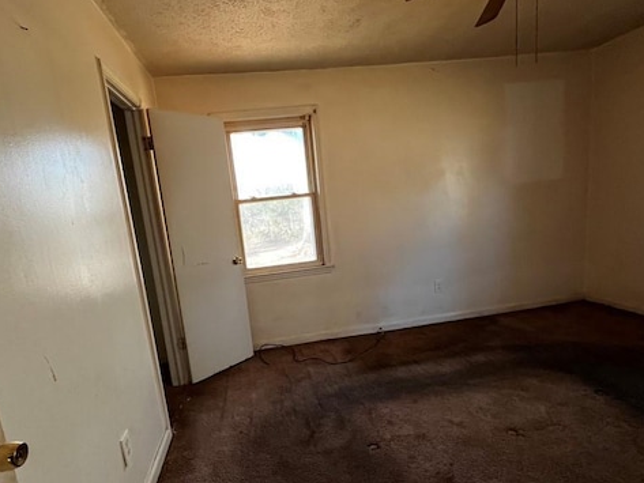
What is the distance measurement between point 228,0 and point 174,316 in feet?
6.65

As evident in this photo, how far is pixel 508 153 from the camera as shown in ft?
11.7

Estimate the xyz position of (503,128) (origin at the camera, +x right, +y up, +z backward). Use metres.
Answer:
(1.67, 1.04, -3.52)

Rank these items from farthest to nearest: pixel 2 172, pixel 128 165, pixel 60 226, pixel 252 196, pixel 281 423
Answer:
pixel 252 196
pixel 128 165
pixel 281 423
pixel 60 226
pixel 2 172

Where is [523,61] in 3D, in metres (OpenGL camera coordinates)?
(1.83, 1.63, -3.52)

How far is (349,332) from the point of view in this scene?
133 inches

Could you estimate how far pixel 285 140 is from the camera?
10.4 feet

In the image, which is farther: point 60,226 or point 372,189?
point 372,189

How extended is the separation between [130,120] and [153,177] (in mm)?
386

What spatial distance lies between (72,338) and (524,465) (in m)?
1.97

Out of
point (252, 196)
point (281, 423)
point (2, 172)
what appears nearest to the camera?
point (2, 172)

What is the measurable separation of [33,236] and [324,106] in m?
2.62

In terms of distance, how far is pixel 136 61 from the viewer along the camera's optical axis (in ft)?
8.04

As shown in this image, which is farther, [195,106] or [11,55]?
[195,106]

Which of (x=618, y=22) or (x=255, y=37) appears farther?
(x=618, y=22)

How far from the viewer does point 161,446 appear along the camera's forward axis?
5.78 feet

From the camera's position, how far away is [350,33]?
8.31 feet

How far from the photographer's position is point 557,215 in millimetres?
3745

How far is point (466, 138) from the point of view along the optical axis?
346 cm

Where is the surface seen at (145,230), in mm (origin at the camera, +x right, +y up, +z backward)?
(-1278, 70, -2465)

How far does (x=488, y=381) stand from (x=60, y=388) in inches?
95.1

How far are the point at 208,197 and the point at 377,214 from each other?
60.4 inches

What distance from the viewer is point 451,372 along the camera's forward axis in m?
2.56
